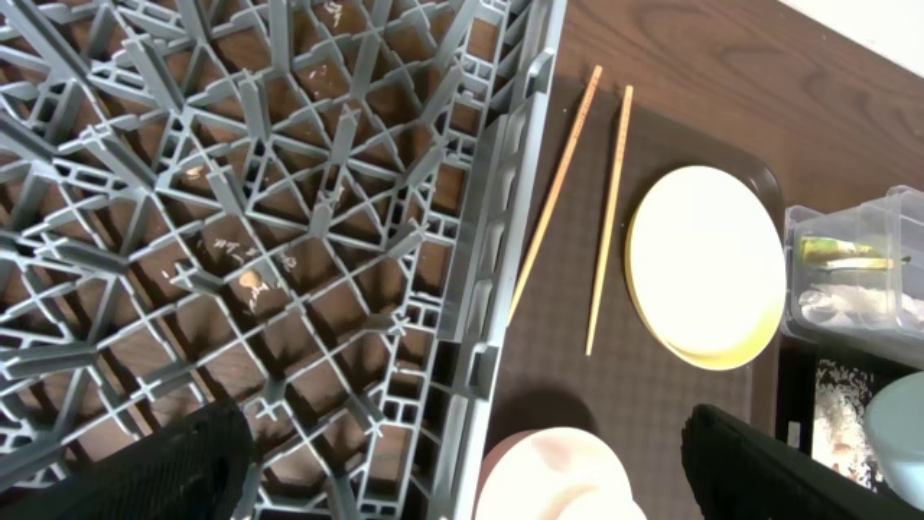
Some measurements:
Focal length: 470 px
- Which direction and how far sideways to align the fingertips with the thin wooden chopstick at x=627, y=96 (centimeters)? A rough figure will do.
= 14 right
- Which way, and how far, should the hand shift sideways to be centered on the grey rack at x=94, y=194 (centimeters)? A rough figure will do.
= 22 left
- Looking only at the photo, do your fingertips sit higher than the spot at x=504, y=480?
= Yes
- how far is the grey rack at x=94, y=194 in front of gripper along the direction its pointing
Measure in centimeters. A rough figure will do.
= 20
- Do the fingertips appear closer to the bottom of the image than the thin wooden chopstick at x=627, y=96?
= Yes
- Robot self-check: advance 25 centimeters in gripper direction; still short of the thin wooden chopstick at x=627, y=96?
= Yes
